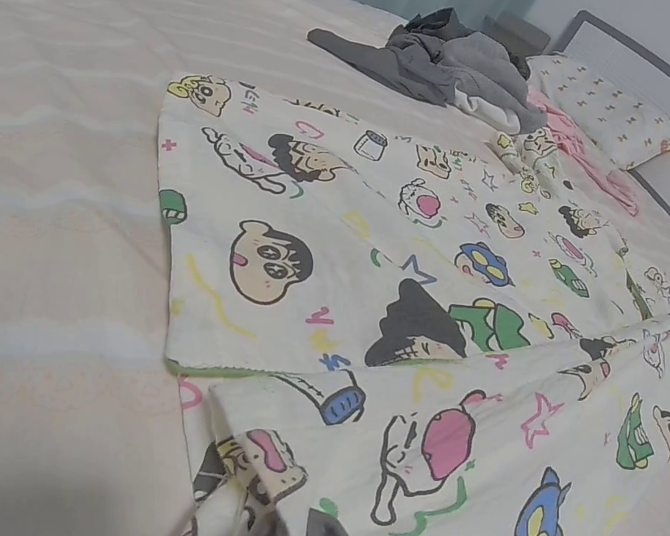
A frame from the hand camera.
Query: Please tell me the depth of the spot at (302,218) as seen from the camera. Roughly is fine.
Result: 8 in
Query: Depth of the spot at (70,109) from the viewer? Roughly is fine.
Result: 8 in
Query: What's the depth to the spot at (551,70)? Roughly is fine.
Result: 54 in
